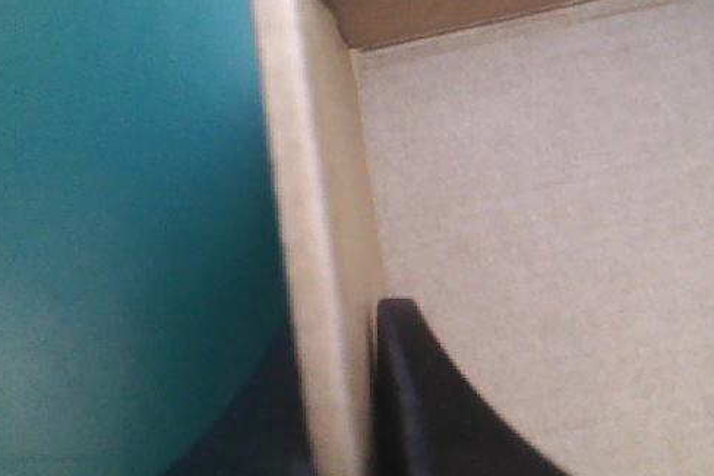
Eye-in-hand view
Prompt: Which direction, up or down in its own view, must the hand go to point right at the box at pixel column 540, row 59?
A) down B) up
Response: B

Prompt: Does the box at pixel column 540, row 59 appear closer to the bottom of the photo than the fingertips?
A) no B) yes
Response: A

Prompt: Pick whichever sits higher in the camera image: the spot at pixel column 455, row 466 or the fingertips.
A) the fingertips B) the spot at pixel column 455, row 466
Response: A

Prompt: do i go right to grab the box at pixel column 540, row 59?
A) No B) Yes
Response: B

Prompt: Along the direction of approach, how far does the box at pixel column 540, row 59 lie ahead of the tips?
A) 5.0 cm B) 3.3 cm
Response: A

